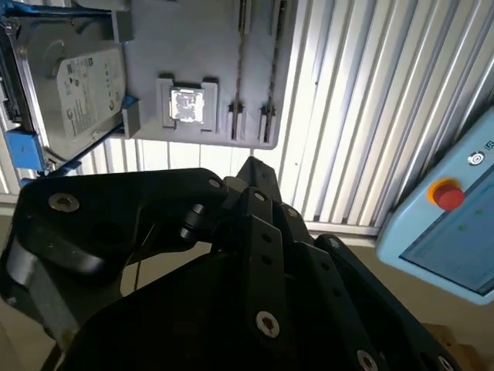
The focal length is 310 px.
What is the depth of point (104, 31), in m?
0.27
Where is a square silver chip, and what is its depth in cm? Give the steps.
Location: (186, 100)
Opposite edges: (170, 104), (204, 106)
Size in the image = √((204 - 170)² + (106 - 104)²) = 34 px
True size ≈ 3.6 cm
Distance from the camera = focal length × true size / size in the image = 310 × 3.6 / 34 = 32.8 cm
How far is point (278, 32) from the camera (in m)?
0.30
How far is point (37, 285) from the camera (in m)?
0.07
